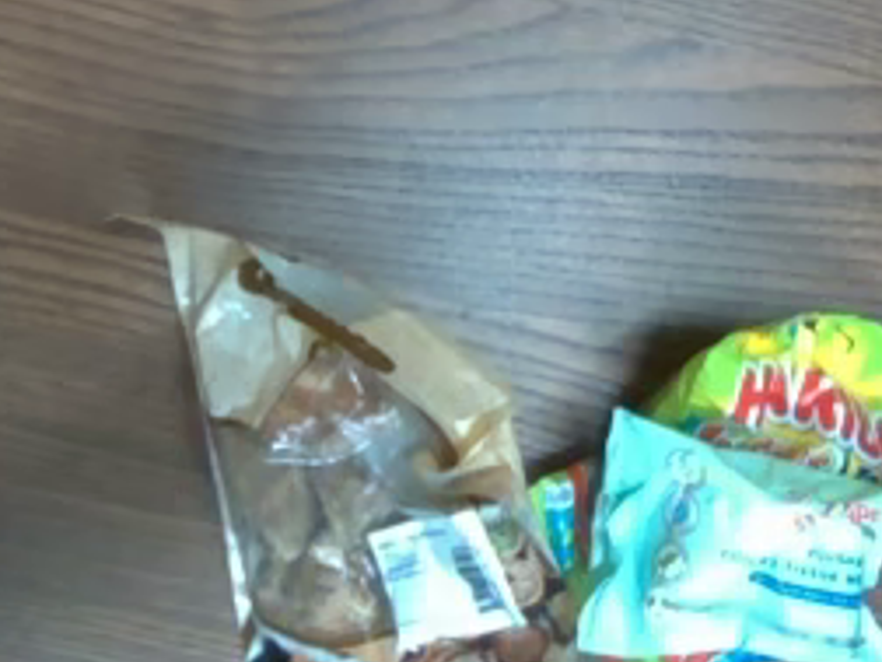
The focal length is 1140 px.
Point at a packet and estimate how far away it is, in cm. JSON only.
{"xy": [393, 576], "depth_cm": 39.1}
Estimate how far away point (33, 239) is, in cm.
41.8
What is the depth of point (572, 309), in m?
0.437
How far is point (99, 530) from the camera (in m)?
0.419
